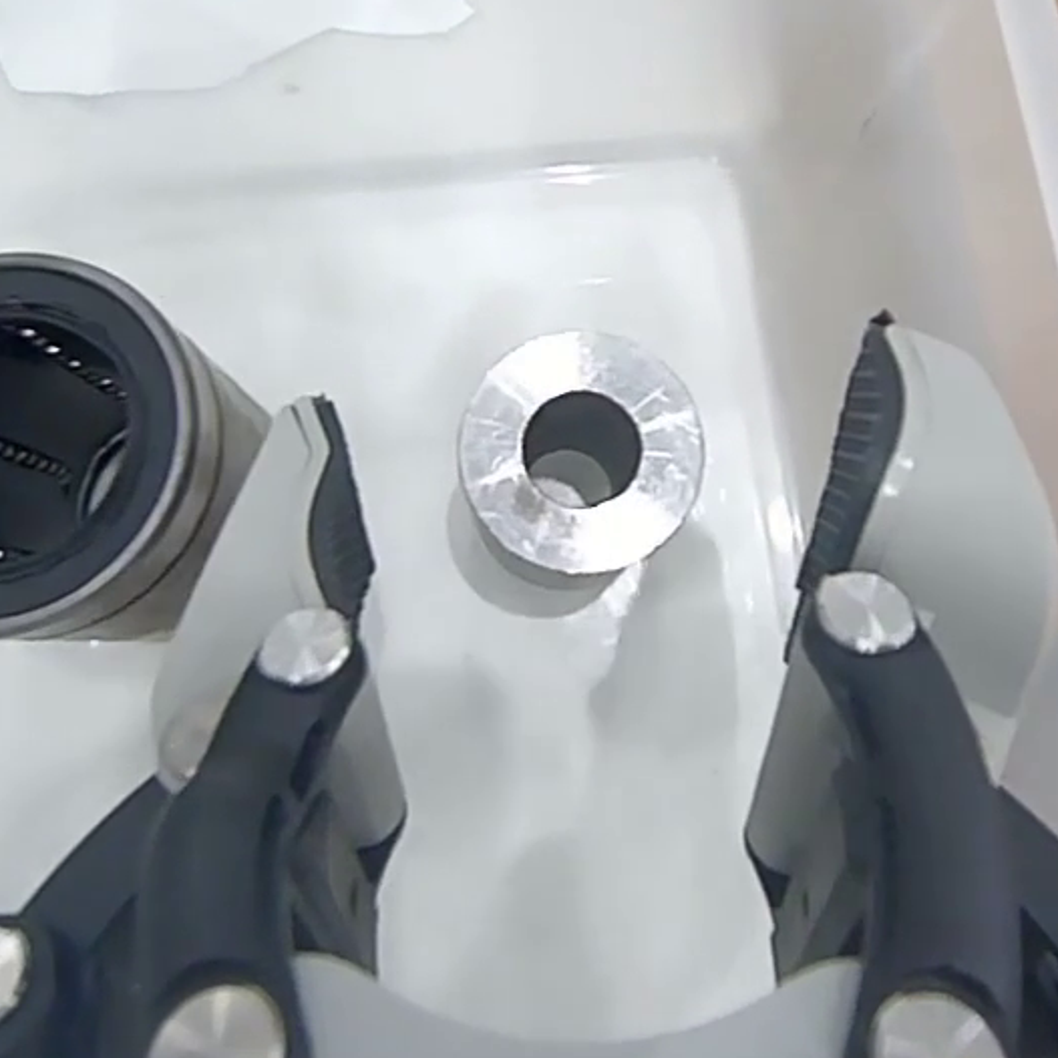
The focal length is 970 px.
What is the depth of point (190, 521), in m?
0.13
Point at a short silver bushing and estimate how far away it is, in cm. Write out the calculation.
Position in the image: (578, 443)
Edge pixels: (581, 330), (581, 580)
Span in the image = 580 - 330 = 250 px
Real span ≈ 3.9 cm
Depth = focal length × real span / span in the image = 970 × 3.9 / 250 = 15.1 cm
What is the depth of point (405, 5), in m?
0.16
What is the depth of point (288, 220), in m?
0.21
